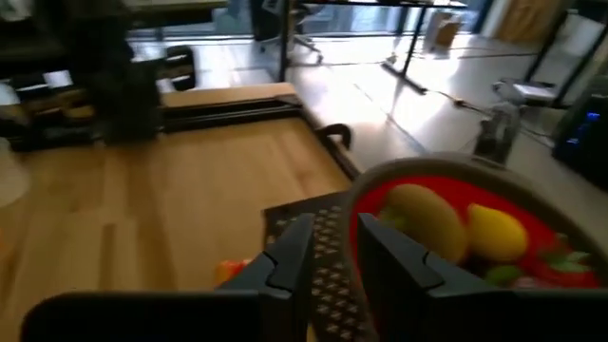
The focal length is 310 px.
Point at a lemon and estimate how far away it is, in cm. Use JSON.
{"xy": [497, 232], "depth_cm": 23.8}
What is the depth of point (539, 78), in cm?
311.6
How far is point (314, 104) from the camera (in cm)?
258.1
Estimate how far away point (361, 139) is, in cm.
224.8
